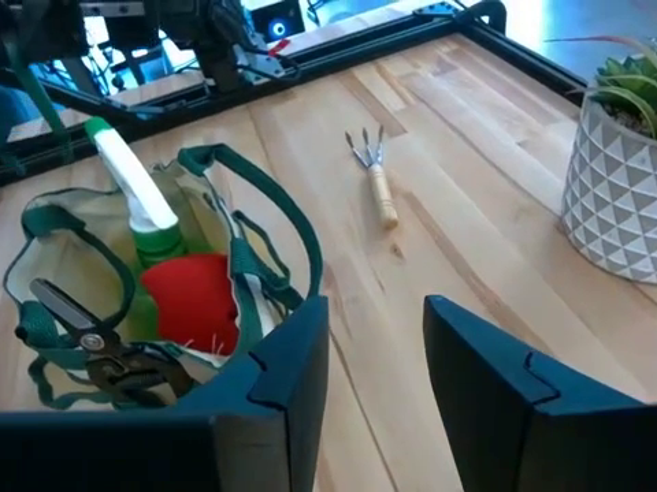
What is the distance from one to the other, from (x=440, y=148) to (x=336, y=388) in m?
0.295

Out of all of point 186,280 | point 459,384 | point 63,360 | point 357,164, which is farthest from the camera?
point 357,164

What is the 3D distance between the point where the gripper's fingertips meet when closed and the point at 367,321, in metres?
0.255

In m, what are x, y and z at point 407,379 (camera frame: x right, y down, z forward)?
(0.057, 0.096, 0.320)

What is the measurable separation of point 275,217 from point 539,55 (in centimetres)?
40.2

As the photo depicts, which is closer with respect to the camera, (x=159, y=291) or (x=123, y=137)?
(x=159, y=291)

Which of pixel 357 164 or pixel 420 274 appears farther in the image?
pixel 357 164

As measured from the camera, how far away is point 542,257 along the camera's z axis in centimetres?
36.7

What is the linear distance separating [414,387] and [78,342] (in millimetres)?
215

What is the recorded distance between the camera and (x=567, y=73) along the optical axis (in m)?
0.517

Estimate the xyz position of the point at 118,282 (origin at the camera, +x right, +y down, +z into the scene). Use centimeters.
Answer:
(-14.2, 2.5, 30.6)

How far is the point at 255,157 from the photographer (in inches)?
21.54

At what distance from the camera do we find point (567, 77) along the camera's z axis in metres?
0.514

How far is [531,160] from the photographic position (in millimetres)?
450

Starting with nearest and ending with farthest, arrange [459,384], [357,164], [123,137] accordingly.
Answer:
[459,384] → [357,164] → [123,137]

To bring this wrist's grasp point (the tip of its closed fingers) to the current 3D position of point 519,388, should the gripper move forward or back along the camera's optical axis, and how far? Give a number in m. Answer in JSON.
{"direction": "back", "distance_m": 0.046}

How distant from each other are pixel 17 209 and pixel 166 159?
0.196m

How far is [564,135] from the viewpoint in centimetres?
46.6

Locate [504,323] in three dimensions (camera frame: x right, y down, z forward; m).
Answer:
(0.134, 0.059, 0.334)

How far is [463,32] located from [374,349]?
0.550 m

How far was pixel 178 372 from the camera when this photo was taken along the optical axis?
8.39 inches

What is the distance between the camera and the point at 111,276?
0.306 metres

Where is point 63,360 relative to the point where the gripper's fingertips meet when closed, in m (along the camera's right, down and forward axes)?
(-0.141, 0.038, 0.108)

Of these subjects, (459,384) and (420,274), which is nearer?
(459,384)

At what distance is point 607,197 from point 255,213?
0.323 metres

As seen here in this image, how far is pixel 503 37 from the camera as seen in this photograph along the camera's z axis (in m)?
0.605

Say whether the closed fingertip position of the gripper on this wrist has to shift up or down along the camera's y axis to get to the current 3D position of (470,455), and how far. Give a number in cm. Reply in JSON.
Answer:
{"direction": "down", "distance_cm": 2.0}
